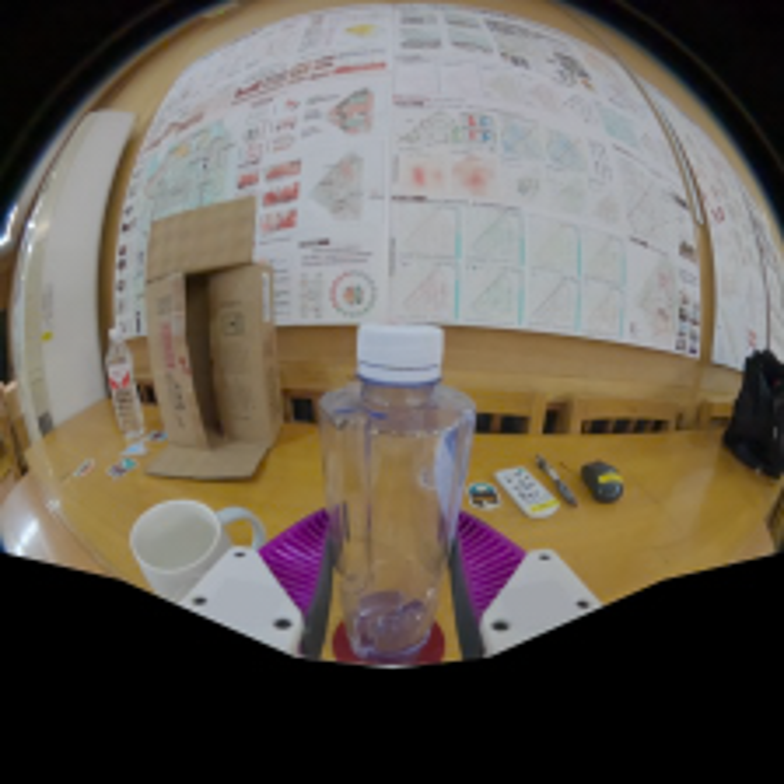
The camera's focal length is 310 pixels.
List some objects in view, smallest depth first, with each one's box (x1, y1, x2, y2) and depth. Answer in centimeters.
white mug: [130, 500, 266, 602], 17.3 cm
white remote control: [497, 466, 560, 518], 37.2 cm
sticker: [469, 483, 500, 508], 37.9 cm
cardboard box: [147, 196, 284, 480], 43.3 cm

